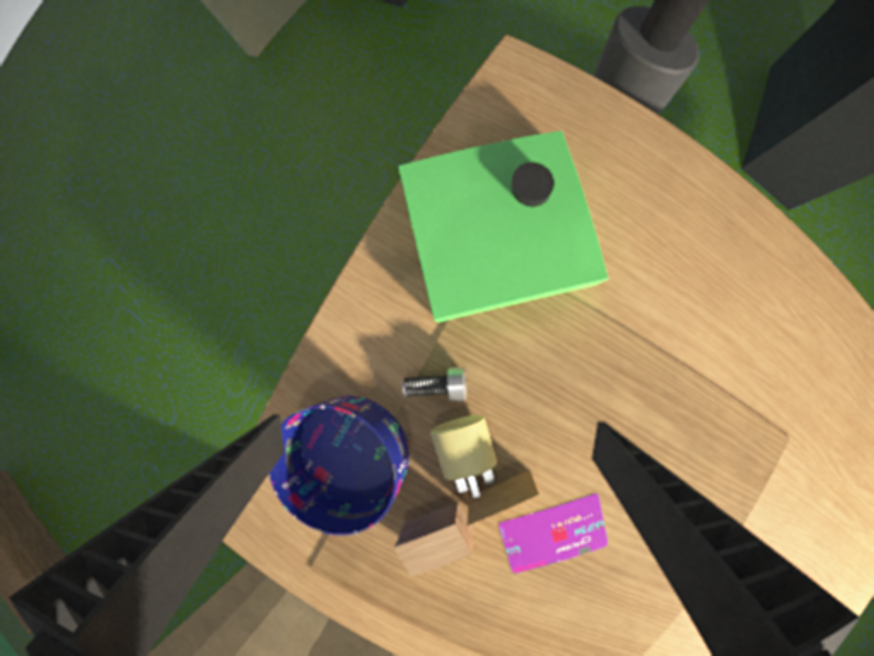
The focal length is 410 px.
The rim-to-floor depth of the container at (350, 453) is 5.6 centimetres.
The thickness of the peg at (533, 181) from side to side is 3.0 centimetres.
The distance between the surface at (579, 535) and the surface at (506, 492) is 8.8 centimetres.
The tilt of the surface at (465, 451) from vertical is 88°.
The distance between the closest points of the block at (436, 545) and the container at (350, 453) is 2.7 centimetres.
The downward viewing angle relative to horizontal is 84°.
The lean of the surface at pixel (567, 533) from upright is 90°.
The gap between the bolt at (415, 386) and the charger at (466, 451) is 1.4 centimetres.
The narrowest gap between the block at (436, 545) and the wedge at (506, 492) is 0.9 centimetres.
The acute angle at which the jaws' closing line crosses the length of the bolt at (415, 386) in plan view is 5°.
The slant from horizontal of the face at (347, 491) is 1°.
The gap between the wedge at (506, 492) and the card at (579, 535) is 1.3 centimetres.
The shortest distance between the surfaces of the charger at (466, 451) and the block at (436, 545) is 1.2 centimetres.
